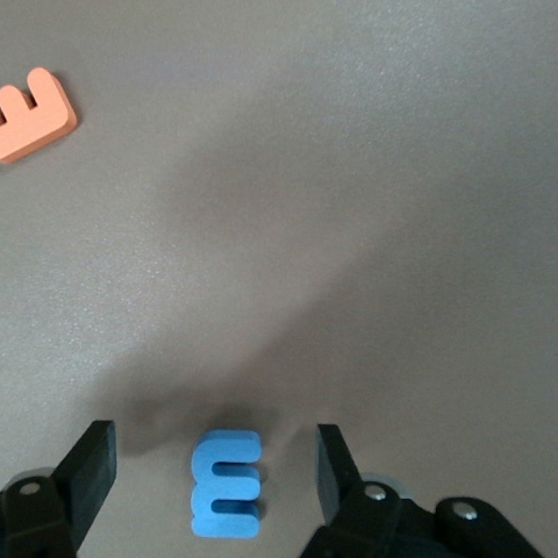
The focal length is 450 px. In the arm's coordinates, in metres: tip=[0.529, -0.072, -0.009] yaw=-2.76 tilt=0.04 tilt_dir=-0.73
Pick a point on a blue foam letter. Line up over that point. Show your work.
Blue foam letter: at (228, 485)
Spot straight below the gripper: (214, 454)
Gap right in the picture ≈ 0.005 m
Gap up in the picture ≈ -0.006 m
Picture right, in the arm's axes = (cos(yaw), sin(yaw)) = (cos(-2.76), sin(-2.76)) = (-0.928, -0.372)
Picture up, in the arm's axes = (-sin(yaw), cos(yaw)) = (0.372, -0.928)
Move = gap right × picture right + gap up × picture up = 0.005 × (-0.928, -0.372) + (-0.006) × (0.372, -0.928) = (-0.007, 0.004) m
Goal = tip + move = (0.529, -0.072) + (-0.007, 0.004) = (0.522, -0.068) m
Distance to move = √((-0.007)² + 0.004²) = 0.008 m
Lined up before moving (within 0.02 m)? 0.008 < 0.02, so yes
